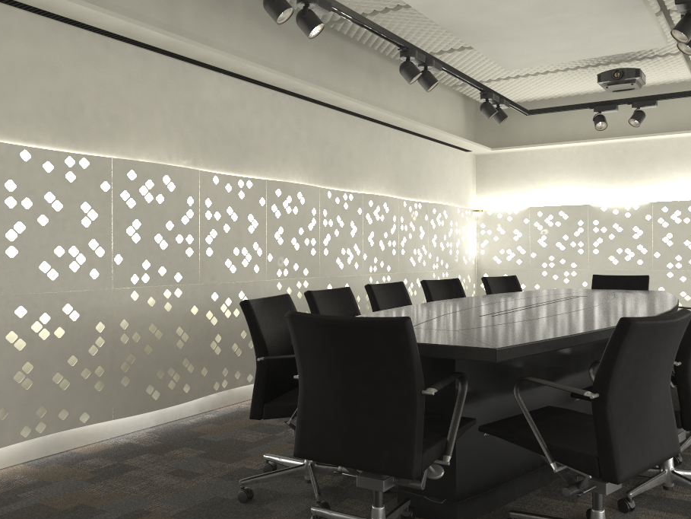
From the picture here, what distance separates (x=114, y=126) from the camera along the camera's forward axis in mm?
3447

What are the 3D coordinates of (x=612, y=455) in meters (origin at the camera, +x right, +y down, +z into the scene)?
(0.71, 0.52, 1.79)

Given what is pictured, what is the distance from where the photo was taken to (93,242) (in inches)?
132

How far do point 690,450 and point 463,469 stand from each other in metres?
1.46

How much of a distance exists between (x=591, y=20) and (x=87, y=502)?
10.8 feet

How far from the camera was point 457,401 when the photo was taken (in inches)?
81.0

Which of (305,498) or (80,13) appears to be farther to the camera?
(80,13)

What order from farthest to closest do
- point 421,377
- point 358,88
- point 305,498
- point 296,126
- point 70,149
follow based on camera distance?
point 358,88, point 296,126, point 70,149, point 305,498, point 421,377

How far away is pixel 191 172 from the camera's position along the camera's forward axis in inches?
150

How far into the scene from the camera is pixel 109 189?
3.35m

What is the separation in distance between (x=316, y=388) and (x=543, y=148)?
5.63 meters

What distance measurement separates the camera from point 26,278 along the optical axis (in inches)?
117

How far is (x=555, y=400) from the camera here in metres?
2.77

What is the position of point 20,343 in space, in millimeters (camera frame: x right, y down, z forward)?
(-1449, 374, 3032)

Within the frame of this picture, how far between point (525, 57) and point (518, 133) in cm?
314

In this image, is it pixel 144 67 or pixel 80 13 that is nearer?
pixel 80 13

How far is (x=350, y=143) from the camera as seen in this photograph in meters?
5.33

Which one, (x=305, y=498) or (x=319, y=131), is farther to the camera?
(x=319, y=131)

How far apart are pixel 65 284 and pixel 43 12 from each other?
124 centimetres

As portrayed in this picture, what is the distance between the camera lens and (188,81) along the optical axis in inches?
152

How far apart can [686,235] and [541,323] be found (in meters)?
4.42

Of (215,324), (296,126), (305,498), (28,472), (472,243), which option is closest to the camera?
(305,498)

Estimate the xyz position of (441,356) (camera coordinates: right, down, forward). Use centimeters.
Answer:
(28, 29, 200)
